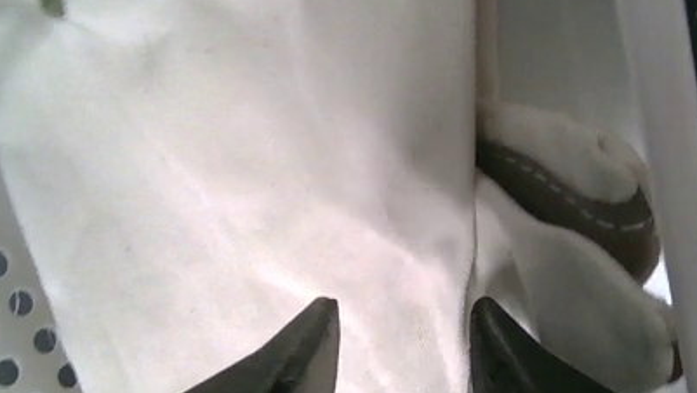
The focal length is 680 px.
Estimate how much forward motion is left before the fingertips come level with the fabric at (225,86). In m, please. 0.041 metres
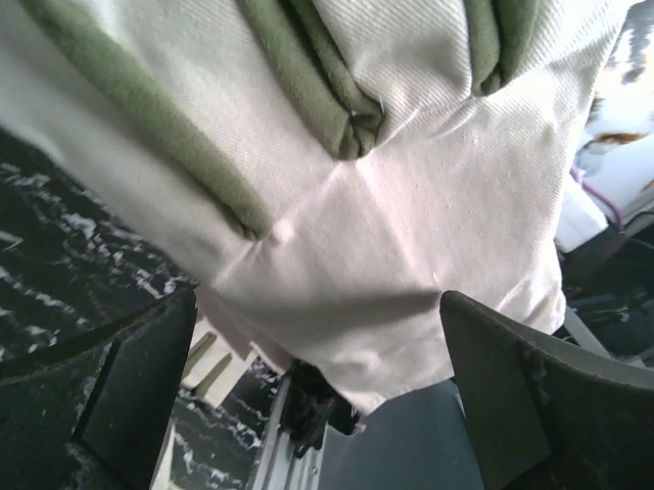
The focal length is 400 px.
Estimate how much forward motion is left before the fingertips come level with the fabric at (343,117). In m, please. 0.009 metres
